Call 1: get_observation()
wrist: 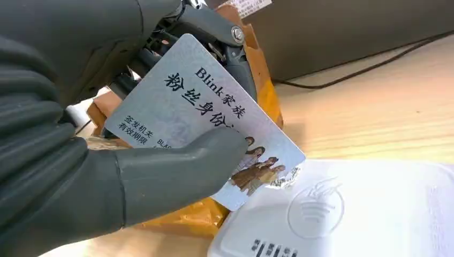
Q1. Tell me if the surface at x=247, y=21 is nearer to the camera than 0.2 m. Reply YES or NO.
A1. NO

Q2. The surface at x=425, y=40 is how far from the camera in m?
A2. 0.317 m

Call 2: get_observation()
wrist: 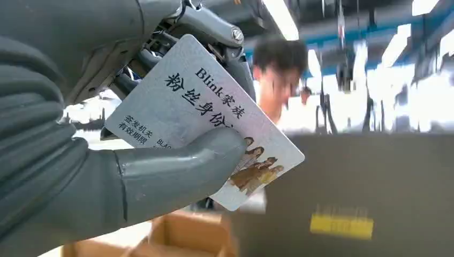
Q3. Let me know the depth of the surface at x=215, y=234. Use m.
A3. 0.285 m

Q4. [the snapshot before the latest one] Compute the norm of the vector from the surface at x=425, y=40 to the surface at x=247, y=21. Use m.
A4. 0.249 m

